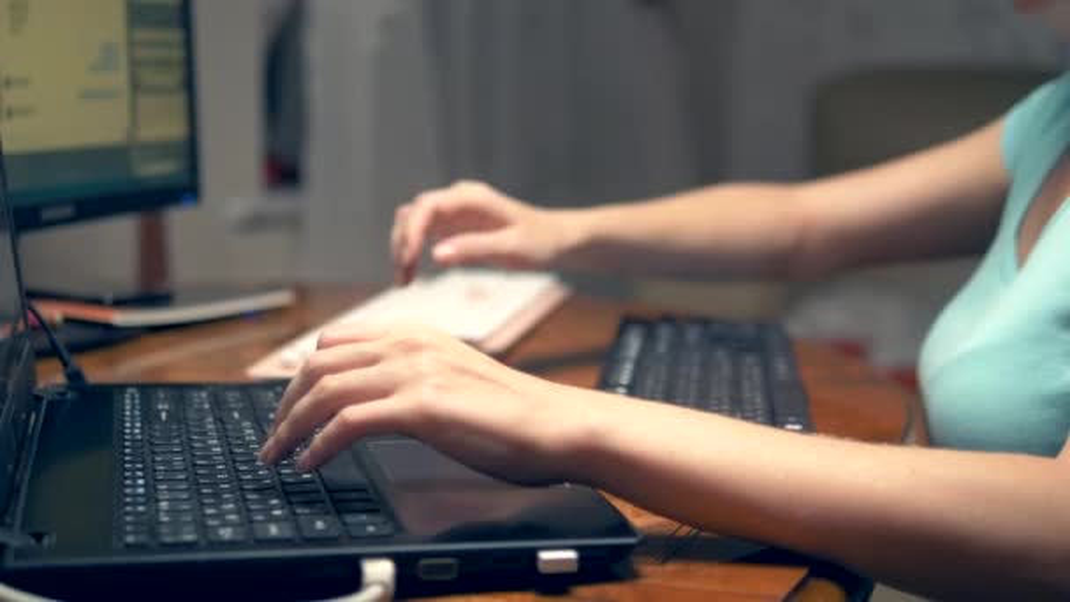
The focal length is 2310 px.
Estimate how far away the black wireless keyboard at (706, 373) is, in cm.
129.3
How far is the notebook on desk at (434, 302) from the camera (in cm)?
144.1
